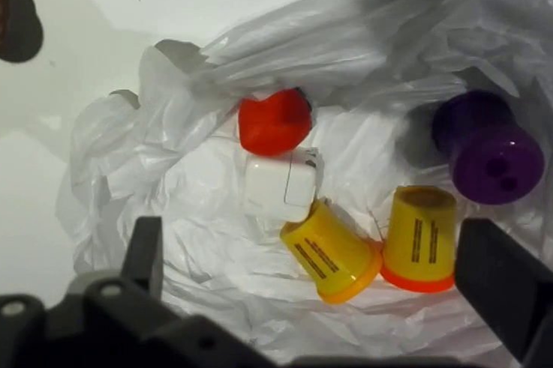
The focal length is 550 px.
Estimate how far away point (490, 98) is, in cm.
31.7
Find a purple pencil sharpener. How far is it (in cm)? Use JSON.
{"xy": [494, 152], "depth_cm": 28.7}
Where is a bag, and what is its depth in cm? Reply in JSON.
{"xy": [383, 47], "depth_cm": 27.7}
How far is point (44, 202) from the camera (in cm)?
42.3
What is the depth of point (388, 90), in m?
0.327
